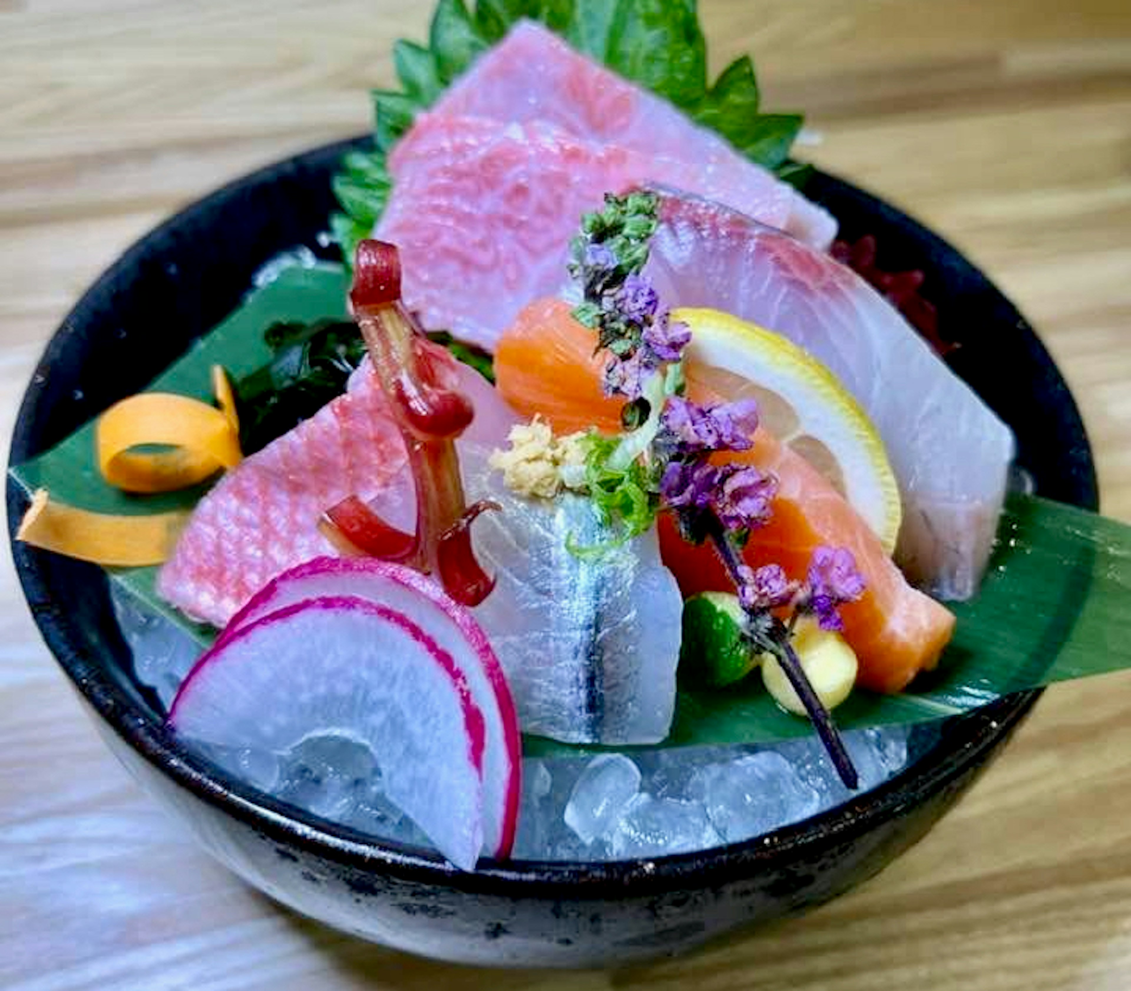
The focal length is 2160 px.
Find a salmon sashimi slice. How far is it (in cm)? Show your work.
Position in the image: (794, 527)
Edge pixels: (509, 330), (940, 653)
Apparent size = sqrt((940 - 509)^2 + (653 - 330)^2) = 539 px
Real size ≈ 7.2 cm
Depth = focal length * real size / apparent size = 2160 * 7.2 / 539 = 28.9 cm
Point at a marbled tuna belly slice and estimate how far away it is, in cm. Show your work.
Position in the image: (518, 213)
Edge pixels: (382, 240), (783, 185)
Apparent size = sqrt((783 - 382)^2 + (240 - 185)^2) = 405 px
Real size ≈ 6.2 cm
Depth = focal length * real size / apparent size = 2160 * 6.2 / 405 = 33.1 cm
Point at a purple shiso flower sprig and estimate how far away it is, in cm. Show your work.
Position in the image: (697, 447)
Edge pixels: (588, 216), (855, 786)
Apparent size = sqrt((855 - 588)^2 + (786 - 216)^2) = 629 px
Real size ≈ 7.6 cm
Depth = focal length * real size / apparent size = 2160 * 7.6 / 629 = 26.1 cm
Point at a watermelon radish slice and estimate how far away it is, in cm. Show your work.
Position in the image: (354, 703)
Edge pixels: (216, 644), (481, 766)
Apparent size = sqrt((481 - 216)^2 + (766 - 644)^2) = 292 px
Real size ≈ 3.6 cm
Depth = focal length * real size / apparent size = 2160 * 3.6 / 292 = 26.6 cm
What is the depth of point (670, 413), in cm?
25.7
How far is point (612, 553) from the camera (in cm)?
27.2
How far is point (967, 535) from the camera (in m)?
0.304
